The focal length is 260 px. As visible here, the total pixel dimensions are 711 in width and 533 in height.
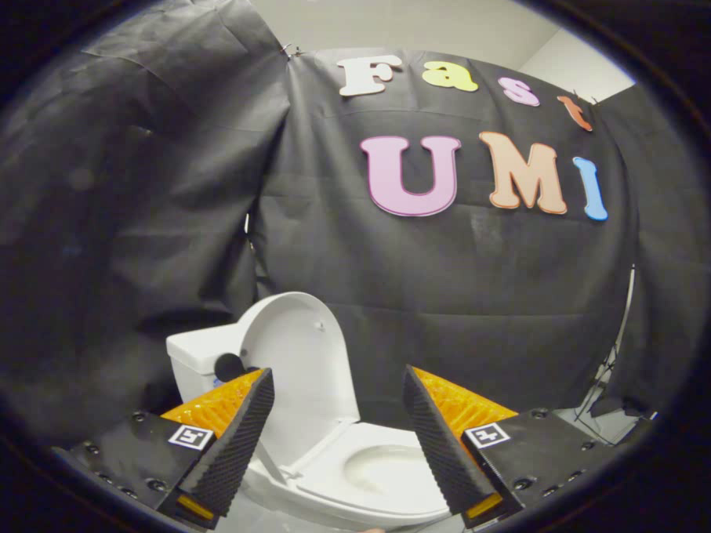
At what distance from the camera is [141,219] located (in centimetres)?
38.5

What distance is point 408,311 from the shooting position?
739mm

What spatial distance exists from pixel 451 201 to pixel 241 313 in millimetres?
719

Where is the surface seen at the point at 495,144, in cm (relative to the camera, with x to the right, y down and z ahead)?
(46.2, -46.1, 66.4)

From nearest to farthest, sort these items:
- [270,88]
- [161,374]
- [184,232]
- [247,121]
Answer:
[161,374] < [184,232] < [247,121] < [270,88]

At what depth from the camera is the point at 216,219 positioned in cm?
58.5

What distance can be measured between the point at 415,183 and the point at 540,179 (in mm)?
450

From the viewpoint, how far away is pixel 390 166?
740 millimetres

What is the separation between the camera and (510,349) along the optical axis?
686 millimetres

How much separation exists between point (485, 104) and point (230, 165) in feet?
2.983

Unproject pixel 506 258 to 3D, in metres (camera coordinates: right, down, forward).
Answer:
(0.461, -0.032, 0.693)

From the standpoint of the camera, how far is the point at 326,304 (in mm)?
773

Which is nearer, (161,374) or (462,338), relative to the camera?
(161,374)

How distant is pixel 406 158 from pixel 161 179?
68.4 centimetres

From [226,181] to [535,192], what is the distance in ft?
3.083

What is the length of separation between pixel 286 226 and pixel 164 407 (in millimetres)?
679

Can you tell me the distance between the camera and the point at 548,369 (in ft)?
2.175

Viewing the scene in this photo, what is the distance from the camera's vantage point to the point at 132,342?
1.080 feet

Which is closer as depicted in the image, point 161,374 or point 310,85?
point 161,374

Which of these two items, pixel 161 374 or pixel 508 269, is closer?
pixel 161 374

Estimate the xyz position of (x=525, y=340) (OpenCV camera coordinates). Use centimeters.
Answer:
(56.3, 27.2, 67.8)

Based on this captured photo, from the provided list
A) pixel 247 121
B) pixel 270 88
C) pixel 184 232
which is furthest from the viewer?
pixel 270 88

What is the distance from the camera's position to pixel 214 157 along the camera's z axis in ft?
1.797
